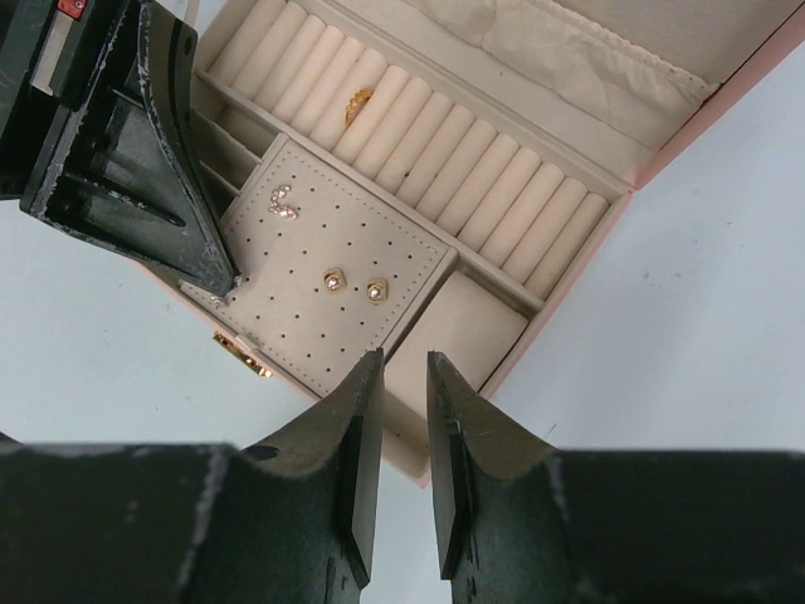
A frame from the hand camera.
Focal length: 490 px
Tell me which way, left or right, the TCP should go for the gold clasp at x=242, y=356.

Left.

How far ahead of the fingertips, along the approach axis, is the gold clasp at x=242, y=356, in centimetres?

Around 5.7 centimetres.

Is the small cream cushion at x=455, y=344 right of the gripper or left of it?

Right.

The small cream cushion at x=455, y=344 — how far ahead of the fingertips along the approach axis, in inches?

Around 2.0 inches.

